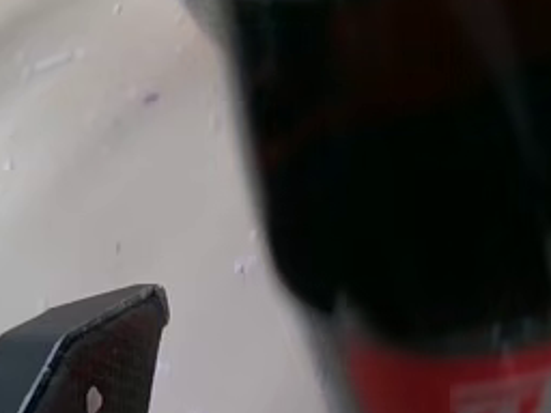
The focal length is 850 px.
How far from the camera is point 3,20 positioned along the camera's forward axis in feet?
1.509

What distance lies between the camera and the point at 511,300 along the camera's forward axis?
75 millimetres

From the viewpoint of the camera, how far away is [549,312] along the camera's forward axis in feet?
0.249

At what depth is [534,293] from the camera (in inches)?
2.95

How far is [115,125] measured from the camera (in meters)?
0.331

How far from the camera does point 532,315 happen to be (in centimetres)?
7.6

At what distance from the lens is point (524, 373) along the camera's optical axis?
0.258 feet

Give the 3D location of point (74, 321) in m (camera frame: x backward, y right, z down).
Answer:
(-0.083, -0.019, 0.011)

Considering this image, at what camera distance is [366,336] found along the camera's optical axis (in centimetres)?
8.3

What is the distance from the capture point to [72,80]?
0.375 m
